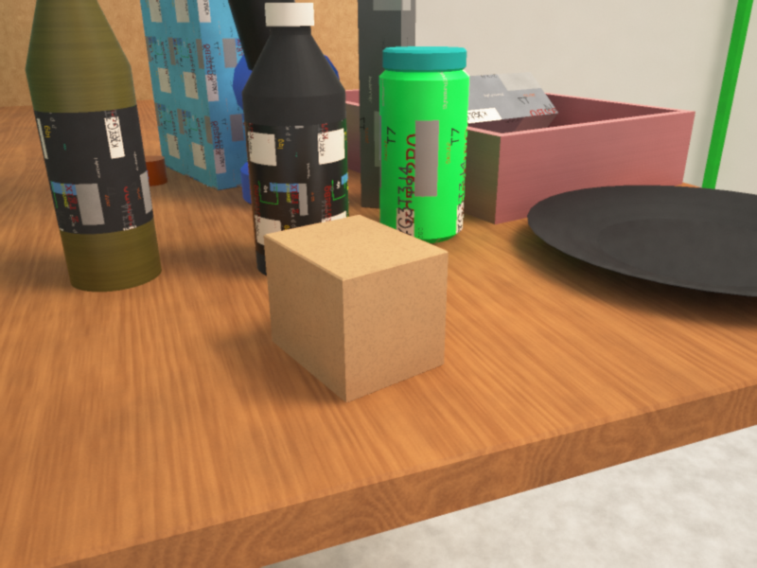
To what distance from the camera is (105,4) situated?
50.99 inches

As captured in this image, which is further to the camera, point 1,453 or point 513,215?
point 513,215

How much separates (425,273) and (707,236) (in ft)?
1.031

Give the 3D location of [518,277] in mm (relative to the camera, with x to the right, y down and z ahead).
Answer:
(96, -4, 434)

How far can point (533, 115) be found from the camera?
733 mm

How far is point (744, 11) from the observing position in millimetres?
2331

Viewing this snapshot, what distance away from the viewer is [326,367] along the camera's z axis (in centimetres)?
30.2

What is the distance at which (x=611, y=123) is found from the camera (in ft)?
1.905

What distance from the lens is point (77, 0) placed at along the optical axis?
365 millimetres

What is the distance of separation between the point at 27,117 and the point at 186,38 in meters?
0.692

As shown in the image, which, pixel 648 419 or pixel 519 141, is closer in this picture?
pixel 648 419

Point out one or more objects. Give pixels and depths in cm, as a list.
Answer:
- bottle [294, 130]: 39.3 cm
- jar [423, 140]: 46.3 cm

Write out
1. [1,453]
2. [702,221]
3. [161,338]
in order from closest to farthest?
[1,453], [161,338], [702,221]

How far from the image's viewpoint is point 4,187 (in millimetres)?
675

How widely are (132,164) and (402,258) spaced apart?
0.692ft

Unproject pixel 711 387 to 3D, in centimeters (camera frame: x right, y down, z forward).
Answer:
(16.0, 5.0, 30.5)

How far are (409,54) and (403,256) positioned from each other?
0.211 metres

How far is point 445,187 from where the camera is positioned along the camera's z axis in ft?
1.576
